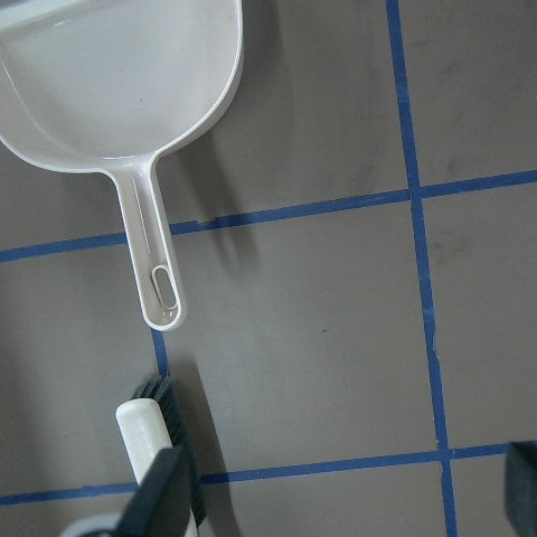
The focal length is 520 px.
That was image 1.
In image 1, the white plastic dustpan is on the left.
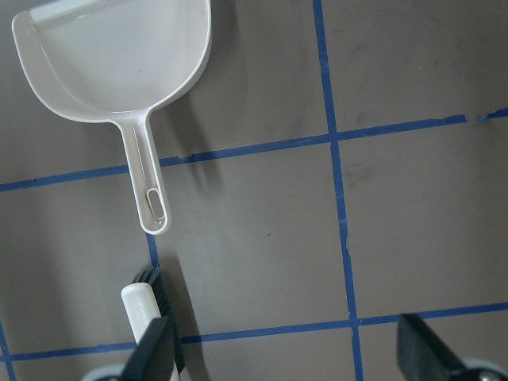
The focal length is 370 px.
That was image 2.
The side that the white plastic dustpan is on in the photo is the left.
